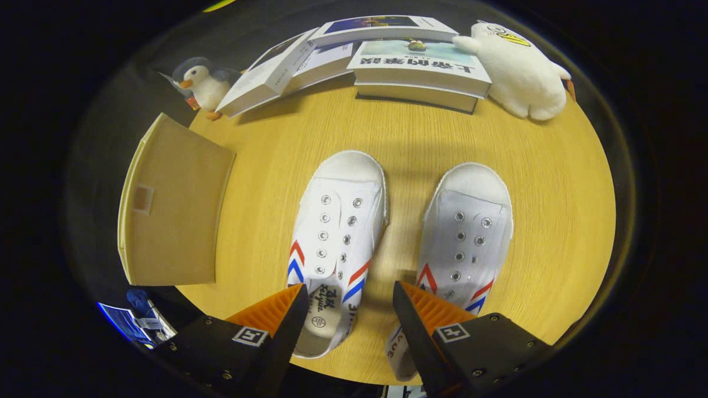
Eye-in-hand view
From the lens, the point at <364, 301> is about 7.2 inches away.
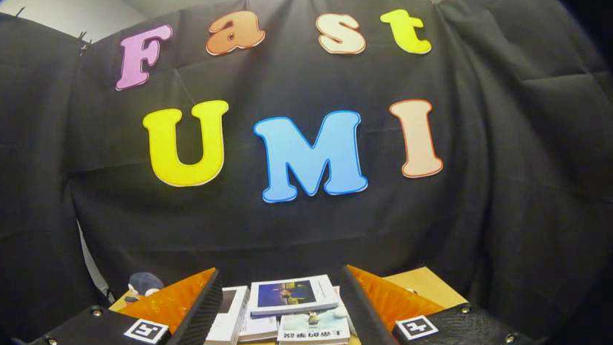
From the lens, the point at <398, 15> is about 32.8 inches away.
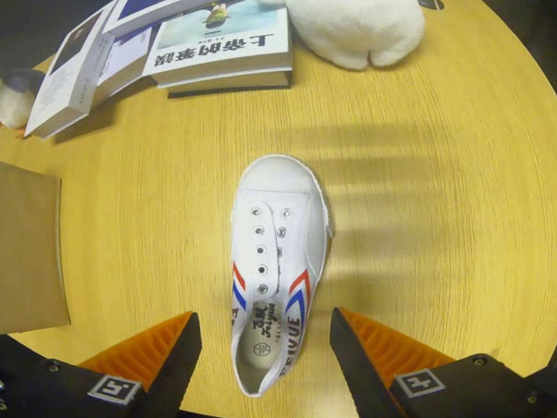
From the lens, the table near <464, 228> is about 9.6 inches away.
